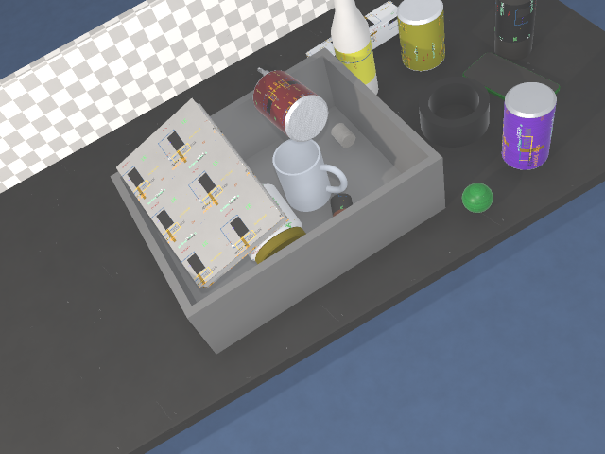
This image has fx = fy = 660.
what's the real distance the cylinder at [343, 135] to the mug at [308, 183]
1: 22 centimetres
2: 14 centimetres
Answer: 2: 14 centimetres
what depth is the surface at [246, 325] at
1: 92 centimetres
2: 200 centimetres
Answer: 1: 92 centimetres
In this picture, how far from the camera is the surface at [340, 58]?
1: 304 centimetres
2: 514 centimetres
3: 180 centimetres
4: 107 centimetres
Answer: 4: 107 centimetres
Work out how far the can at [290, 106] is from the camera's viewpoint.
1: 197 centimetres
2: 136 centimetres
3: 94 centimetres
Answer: 3: 94 centimetres
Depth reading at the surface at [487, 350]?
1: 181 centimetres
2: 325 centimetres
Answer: 1: 181 centimetres
